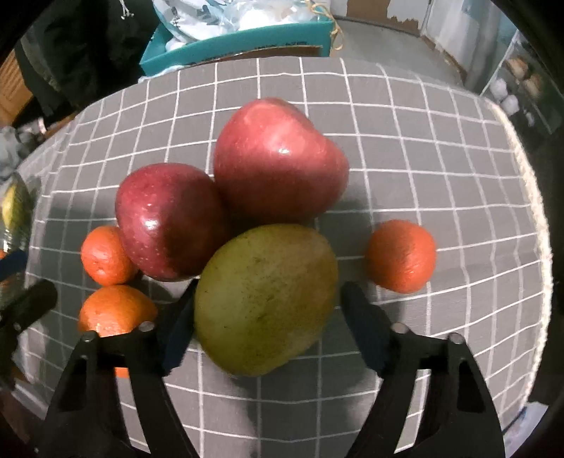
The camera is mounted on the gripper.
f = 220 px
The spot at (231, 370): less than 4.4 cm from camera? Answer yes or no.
No.
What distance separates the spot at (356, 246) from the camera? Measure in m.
~0.138 m.
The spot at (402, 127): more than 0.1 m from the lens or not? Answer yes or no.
Yes.
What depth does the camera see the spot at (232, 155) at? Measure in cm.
~9.4 cm.
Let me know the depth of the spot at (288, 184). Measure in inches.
~3.5 in.
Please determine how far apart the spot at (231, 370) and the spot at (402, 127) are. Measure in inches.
~8.3 in.
